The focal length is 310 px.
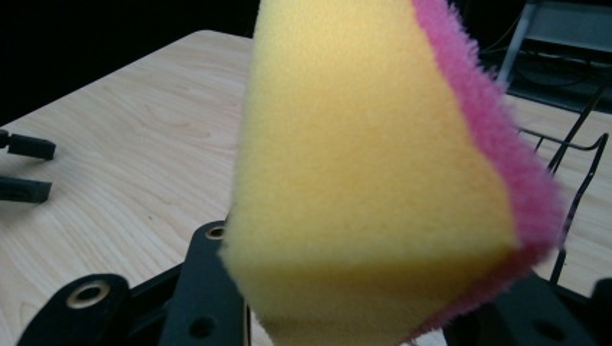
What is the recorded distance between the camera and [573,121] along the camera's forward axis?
0.322 meters

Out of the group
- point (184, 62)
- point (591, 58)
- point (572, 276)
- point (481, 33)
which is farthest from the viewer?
point (481, 33)

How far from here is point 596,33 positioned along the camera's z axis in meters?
1.169

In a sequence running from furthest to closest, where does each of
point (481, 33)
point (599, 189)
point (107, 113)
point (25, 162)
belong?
point (481, 33) → point (107, 113) → point (25, 162) → point (599, 189)

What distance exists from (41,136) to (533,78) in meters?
1.855

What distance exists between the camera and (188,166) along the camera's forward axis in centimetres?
33.7

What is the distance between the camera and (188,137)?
1.233ft

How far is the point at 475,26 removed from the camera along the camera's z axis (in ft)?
5.390

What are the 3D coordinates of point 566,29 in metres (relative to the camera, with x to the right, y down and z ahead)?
(1.013, -0.557, 1.210)

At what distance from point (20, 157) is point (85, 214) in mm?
166

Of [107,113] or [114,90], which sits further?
[114,90]

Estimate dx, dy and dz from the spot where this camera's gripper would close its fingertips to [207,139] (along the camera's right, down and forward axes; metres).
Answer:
(-0.124, -0.046, 0.256)

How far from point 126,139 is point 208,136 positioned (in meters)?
0.109

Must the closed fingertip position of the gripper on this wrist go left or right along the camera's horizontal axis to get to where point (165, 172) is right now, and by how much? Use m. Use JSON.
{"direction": "left", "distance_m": 0.159}

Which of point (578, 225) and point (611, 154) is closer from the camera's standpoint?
point (578, 225)

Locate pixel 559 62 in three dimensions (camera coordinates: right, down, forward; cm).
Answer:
(127.3, -55.3, 156.1)

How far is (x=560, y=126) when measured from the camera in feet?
1.051

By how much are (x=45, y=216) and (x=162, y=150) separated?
0.418 ft

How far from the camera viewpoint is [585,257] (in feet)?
0.723

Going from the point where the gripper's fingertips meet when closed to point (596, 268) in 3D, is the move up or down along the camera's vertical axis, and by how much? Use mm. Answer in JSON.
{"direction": "down", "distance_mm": 59}

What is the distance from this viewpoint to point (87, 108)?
0.455 meters

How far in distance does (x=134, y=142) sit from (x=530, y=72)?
5.928ft

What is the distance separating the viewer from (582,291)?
20.4cm

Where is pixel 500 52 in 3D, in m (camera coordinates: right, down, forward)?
(0.988, -0.611, 1.581)

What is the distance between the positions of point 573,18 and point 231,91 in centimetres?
142.3

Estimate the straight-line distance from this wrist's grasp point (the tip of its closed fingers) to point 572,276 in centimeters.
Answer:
21.0
